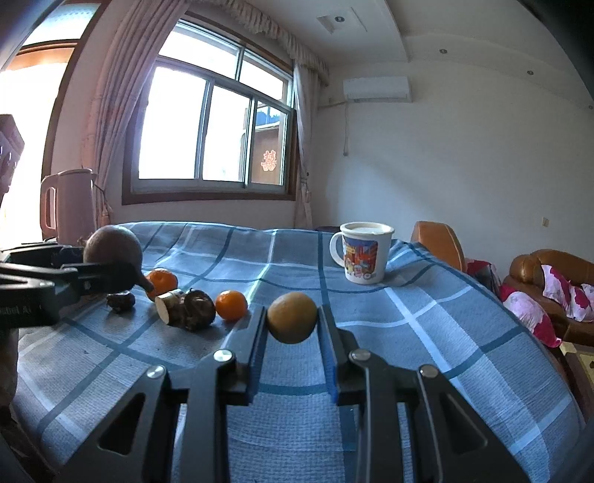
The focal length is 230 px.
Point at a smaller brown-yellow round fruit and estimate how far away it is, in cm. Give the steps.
Position in the image: (293, 312)
Opposite edges: (267, 317), (316, 317)
Apparent span = 316 - 267 = 49 px
True span ~ 2.5 cm
Distance from the camera = focal length * true span / apparent span = 230 * 2.5 / 49 = 11.7 cm
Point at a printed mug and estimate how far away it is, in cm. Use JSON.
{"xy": [366, 240], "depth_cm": 35.6}
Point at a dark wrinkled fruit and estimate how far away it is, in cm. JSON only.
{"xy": [199, 305], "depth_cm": 21.6}
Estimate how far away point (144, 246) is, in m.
0.475
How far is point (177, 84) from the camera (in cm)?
117.1
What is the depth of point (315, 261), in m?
0.464
